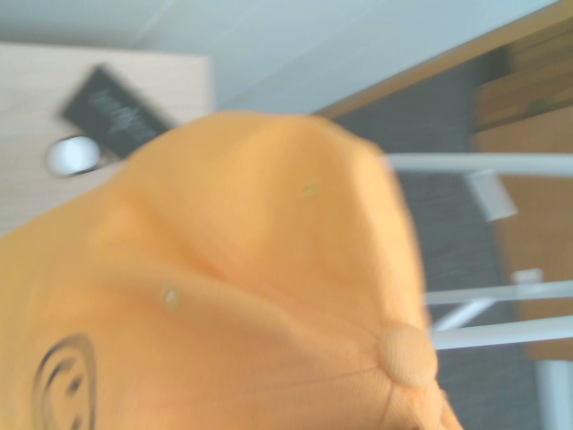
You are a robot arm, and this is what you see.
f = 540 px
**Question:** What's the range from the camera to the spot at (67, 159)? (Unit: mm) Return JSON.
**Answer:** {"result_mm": 496}

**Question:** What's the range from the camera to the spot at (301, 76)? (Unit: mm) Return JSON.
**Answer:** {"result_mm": 1020}

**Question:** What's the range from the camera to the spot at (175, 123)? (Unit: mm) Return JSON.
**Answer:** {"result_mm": 563}

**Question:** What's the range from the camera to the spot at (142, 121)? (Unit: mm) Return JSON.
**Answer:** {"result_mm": 542}

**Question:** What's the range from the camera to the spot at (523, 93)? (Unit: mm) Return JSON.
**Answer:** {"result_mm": 1704}

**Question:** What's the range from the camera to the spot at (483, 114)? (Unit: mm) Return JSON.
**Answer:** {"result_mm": 1836}

